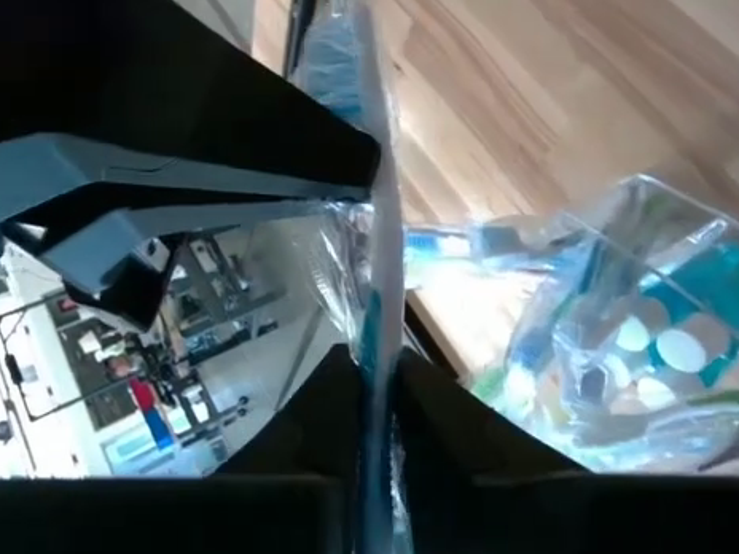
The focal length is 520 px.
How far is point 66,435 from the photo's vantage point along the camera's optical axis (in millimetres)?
3042

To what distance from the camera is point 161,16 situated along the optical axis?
98mm

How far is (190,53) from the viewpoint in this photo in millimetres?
97

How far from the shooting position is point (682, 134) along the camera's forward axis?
31.2cm

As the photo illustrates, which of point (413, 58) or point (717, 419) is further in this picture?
point (413, 58)

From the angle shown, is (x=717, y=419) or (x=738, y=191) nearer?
(x=717, y=419)

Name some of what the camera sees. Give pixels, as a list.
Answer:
- clear wrapper (368, 230)

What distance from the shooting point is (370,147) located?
0.10 m

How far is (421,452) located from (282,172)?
56 millimetres

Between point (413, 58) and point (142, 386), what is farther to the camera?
point (142, 386)

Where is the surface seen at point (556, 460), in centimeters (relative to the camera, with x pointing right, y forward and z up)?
(2.2, 6.2, -2.2)

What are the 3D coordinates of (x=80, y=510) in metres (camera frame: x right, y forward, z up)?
(-0.020, 0.034, -0.016)

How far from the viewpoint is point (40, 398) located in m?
3.04

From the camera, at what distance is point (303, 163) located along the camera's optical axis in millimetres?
99

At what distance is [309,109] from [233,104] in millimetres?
15

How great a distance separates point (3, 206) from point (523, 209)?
40.0cm

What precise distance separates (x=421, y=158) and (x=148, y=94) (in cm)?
45.2

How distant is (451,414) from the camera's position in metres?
0.07
